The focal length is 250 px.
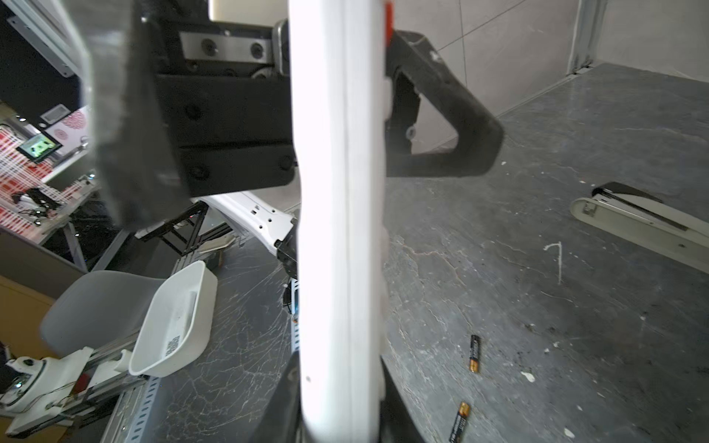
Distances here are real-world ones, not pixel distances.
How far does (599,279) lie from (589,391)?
137 mm

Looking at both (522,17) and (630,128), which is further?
(522,17)

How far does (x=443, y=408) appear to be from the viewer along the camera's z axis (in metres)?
0.313

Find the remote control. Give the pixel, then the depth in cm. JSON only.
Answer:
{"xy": [340, 229], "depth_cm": 5.4}

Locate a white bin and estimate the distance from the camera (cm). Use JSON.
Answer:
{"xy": [172, 318], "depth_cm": 64.7}

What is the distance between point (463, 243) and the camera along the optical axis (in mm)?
444

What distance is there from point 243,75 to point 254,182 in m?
0.043

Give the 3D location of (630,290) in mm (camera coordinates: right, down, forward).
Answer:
(361, 79, 307)

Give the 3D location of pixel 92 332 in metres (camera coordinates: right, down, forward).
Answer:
(-0.825, 0.345, 0.827)

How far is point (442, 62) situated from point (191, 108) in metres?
0.099

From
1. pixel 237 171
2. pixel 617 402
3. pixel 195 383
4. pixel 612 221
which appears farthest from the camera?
pixel 195 383

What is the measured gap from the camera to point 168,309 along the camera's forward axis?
0.658 metres

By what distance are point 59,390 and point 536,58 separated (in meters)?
1.434

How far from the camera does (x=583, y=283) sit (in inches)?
13.04

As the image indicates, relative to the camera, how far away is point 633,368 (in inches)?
10.49

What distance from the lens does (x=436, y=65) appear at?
88 millimetres

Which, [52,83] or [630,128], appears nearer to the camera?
[630,128]

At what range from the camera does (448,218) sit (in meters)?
0.493

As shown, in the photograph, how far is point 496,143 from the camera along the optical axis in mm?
75
